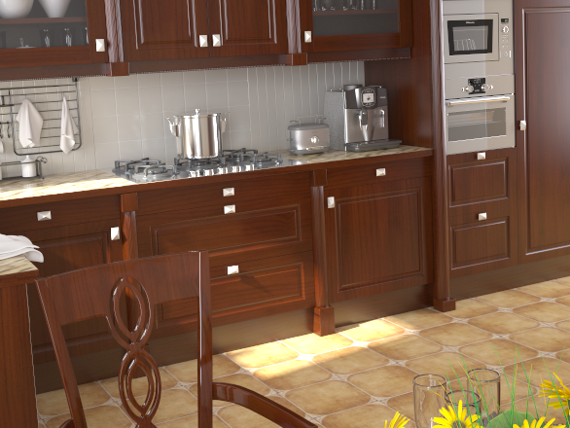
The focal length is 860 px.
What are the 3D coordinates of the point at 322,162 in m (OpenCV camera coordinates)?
(0.17, -0.23, 3.90)

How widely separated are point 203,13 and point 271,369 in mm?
1553

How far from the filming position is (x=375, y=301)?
13.9 feet

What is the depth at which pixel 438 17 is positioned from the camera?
405cm

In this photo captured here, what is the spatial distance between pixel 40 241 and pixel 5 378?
131cm

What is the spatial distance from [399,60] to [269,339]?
1.56m

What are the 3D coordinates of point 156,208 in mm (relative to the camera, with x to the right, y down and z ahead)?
(-540, -24, 3606)

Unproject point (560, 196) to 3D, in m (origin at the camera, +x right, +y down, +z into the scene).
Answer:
(1.50, -0.10, 4.68)

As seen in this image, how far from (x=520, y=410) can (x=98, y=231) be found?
1.76m

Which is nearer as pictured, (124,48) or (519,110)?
(124,48)

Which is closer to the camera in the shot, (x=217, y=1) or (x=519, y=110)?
(x=217, y=1)

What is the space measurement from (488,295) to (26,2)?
107 inches

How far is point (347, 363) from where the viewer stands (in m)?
3.68

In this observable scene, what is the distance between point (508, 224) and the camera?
14.9 feet

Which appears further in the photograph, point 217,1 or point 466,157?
point 466,157

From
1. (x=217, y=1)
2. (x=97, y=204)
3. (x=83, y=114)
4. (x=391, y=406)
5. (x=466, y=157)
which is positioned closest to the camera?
(x=391, y=406)

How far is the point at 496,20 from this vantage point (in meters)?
4.32

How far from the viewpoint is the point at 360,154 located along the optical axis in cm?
413

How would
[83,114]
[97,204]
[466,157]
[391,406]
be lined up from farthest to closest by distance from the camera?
[466,157] → [83,114] → [97,204] → [391,406]

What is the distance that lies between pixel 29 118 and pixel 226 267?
1095 mm

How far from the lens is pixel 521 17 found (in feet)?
14.4

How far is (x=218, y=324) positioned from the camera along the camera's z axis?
12.5ft

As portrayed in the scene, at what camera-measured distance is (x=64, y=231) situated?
3.44 m
